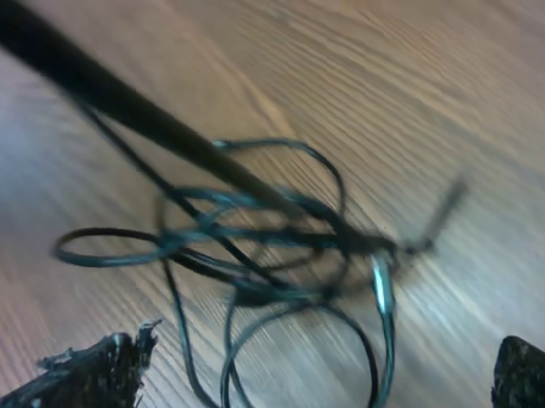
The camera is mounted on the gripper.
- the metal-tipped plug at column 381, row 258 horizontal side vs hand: right
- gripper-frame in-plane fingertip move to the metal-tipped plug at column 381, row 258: right 0.043 metres; down 0.086 metres
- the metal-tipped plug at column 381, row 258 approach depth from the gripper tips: 0.187 metres
